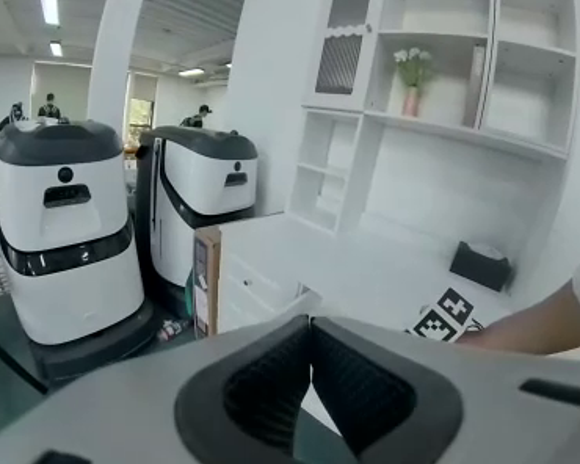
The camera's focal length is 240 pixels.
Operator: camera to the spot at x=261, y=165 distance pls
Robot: approx. 146.3 cm
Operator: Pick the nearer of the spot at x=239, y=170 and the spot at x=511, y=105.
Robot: the spot at x=511, y=105
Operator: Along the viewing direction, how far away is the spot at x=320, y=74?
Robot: approx. 82.9 cm
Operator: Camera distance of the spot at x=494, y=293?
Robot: approx. 65.9 cm
